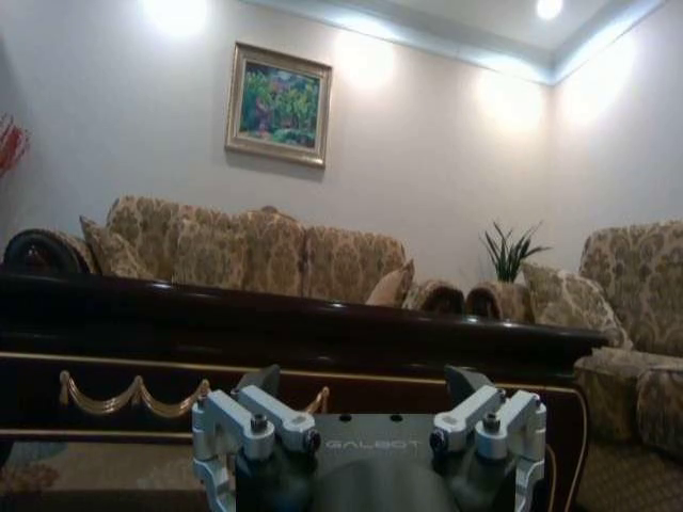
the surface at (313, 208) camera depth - 2.8 meters
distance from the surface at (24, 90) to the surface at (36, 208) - 0.6 meters
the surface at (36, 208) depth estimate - 2.3 meters
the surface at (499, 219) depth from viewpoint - 3.1 meters
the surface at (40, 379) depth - 0.6 meters
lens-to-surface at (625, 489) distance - 1.0 meters
